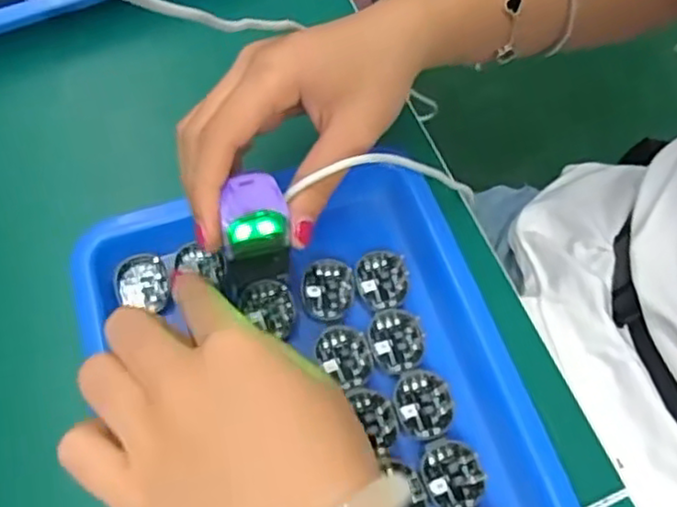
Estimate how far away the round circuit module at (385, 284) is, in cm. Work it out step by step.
Endpoints: (381, 250), (381, 310)
True size ≈ 2.9 cm
Size in the image = 310 − 250 = 60 px
Focal length ≈ 680 px
Depth = focal length × true size / size in the image = 680 × 2.9 / 60 = 32.9 cm
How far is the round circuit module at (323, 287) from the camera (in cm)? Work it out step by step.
Endpoints: (326, 258), (326, 324)
True size ≈ 3.1 cm
Size in the image = 324 − 258 = 66 px
Depth = focal length × true size / size in the image = 680 × 3.1 / 66 = 31.9 cm
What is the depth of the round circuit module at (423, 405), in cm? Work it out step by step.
Endpoints: (423, 369), (423, 441)
True size ≈ 3.2 cm
Size in the image = 441 − 369 = 72 px
Depth = focal length × true size / size in the image = 680 × 3.2 / 72 = 30.2 cm
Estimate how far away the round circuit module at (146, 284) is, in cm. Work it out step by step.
Endpoints: (148, 253), (148, 312)
True size ≈ 2.7 cm
Size in the image = 312 − 253 = 59 px
Depth = focal length × true size / size in the image = 680 × 2.7 / 59 = 31.1 cm
